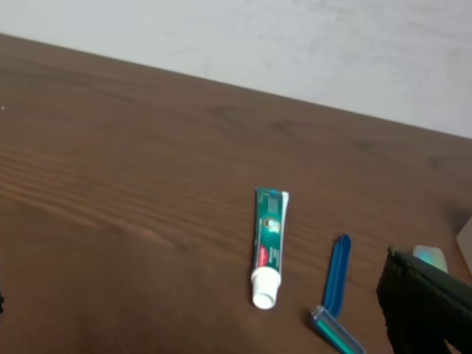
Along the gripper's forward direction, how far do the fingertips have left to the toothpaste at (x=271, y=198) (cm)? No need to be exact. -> 24cm.
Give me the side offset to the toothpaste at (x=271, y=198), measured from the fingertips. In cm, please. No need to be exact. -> Right: 8cm.
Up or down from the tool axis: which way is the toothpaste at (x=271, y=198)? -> Down.
